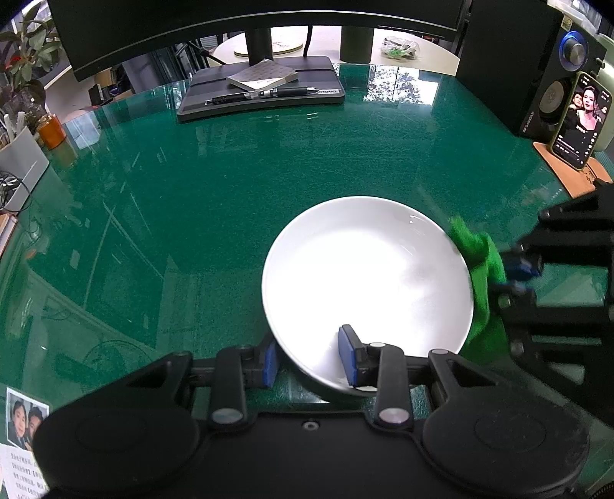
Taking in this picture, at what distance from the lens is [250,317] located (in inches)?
7.43

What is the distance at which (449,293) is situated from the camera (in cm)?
14.2

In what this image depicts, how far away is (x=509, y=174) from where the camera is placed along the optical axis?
274 mm

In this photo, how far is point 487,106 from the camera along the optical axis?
0.367 m

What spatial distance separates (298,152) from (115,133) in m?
0.300

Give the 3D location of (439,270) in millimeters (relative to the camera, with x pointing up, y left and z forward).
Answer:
(-3, -72, 150)

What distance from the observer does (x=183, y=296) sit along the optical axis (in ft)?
0.641

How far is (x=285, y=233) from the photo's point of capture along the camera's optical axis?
0.494 feet

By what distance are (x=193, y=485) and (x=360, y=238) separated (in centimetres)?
15.3

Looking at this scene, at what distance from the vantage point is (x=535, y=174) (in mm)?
282

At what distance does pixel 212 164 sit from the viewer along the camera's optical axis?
26.8 centimetres

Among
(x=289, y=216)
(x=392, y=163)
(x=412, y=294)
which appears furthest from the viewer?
(x=392, y=163)

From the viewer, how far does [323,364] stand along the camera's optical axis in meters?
0.139

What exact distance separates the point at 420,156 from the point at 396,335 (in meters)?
0.215

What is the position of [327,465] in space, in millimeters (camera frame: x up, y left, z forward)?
(-39, -3, 45)

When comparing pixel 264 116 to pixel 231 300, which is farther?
pixel 264 116

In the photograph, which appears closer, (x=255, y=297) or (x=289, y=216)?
(x=255, y=297)

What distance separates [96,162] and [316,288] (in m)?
0.355

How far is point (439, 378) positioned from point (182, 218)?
23.4 centimetres

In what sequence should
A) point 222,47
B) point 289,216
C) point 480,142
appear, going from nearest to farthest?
point 289,216, point 480,142, point 222,47

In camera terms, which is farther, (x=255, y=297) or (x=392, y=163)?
(x=392, y=163)

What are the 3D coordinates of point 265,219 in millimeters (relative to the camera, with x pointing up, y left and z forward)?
(38, 38, 231)
